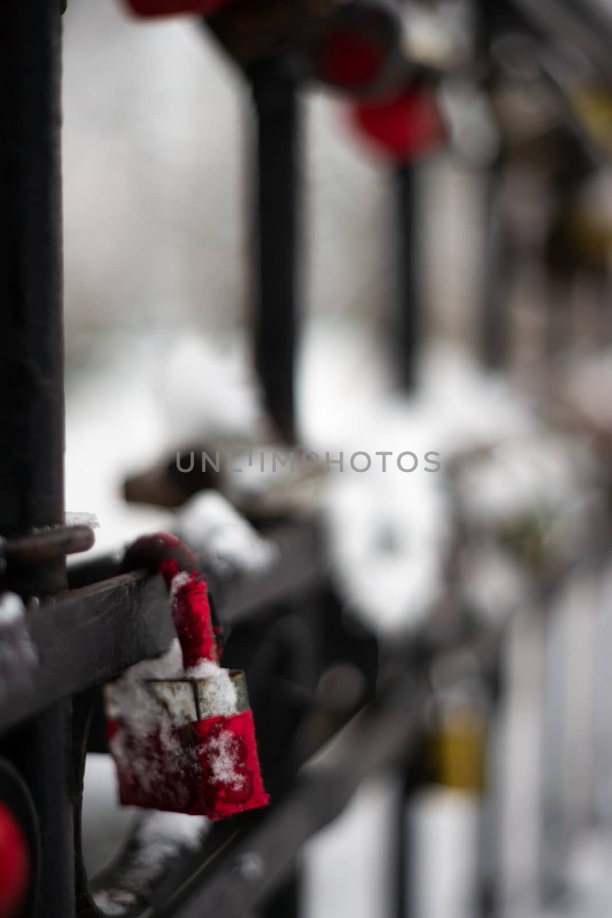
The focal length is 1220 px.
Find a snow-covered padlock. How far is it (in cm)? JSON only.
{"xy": [184, 710], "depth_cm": 32.7}
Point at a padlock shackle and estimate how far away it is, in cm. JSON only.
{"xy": [180, 592], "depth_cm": 33.6}
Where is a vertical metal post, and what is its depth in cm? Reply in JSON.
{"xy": [276, 236], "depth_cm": 55.4}
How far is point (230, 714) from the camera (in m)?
0.323
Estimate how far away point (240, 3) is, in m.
0.489
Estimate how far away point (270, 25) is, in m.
0.488
